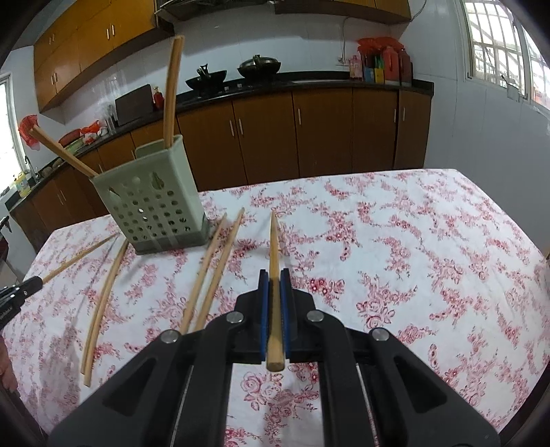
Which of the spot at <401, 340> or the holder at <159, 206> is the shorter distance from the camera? the spot at <401, 340>
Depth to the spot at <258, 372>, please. around 0.5 ft
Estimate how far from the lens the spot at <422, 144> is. around 4.5 ft
